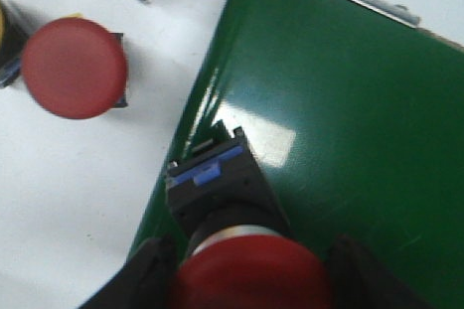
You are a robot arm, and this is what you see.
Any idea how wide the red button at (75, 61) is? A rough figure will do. 38 millimetres.
